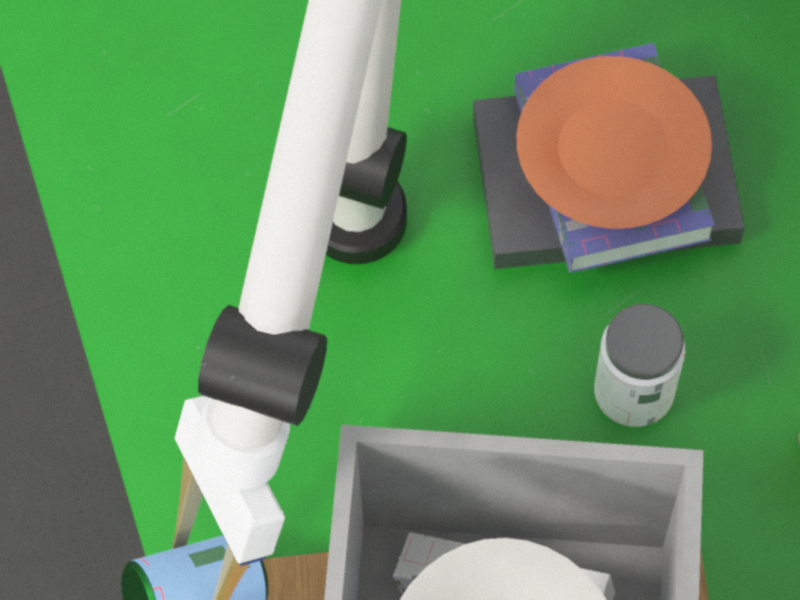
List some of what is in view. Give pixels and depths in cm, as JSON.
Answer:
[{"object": "jar", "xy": [639, 365], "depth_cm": 209.4}]

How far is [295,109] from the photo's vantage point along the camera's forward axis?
1837 millimetres

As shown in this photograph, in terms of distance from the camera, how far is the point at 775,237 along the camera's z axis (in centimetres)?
228.3

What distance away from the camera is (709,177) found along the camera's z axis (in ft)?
7.45

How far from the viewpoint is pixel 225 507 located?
6.300ft

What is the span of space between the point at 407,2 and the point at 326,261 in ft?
0.98

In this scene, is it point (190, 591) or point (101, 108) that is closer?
point (190, 591)

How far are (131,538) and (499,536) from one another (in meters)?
1.10

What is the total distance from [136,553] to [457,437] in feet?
4.16

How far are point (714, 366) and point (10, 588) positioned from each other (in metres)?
1.25

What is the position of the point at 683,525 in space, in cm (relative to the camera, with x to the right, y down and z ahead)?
(23.1, 18.4, 193.6)

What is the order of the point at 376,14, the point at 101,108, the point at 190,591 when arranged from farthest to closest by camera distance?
the point at 101,108 → the point at 190,591 → the point at 376,14

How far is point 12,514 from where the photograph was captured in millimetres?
3176

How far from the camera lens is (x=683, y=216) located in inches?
87.30

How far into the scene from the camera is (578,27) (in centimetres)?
238.1

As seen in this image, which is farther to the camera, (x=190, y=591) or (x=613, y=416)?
(x=613, y=416)

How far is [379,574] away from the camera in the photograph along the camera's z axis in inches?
84.49

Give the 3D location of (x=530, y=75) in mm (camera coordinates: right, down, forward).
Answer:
(125, -216, 2281)
